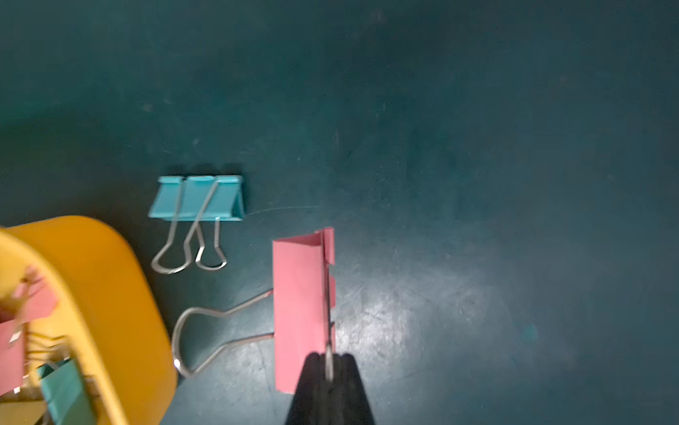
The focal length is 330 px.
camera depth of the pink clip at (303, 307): 11.3 centimetres
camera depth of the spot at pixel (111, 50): 19.5 centimetres
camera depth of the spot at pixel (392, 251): 21.2 centimetres
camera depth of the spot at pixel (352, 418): 7.1 centimetres
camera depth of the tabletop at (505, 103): 18.9 centimetres
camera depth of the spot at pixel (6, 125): 20.9 centimetres
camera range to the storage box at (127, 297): 19.2 centimetres
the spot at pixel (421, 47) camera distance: 18.5 centimetres
